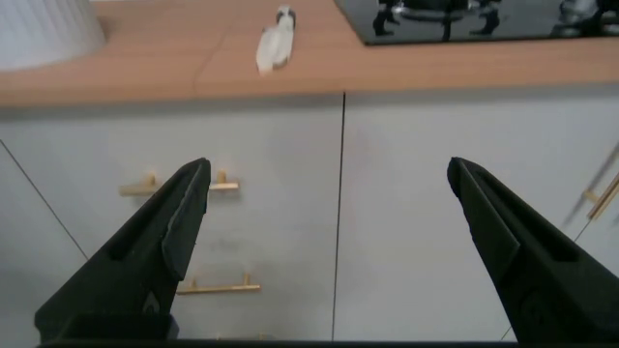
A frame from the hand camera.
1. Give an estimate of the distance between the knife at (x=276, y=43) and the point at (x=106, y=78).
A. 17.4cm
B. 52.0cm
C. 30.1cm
A.
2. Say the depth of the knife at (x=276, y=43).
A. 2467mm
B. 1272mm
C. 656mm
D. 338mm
D.
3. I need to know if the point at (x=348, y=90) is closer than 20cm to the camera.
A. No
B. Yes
A.
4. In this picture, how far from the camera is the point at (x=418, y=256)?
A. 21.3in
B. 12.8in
A.
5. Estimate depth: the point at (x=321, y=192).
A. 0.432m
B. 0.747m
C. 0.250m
A.
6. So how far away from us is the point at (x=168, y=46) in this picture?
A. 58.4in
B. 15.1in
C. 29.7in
B.
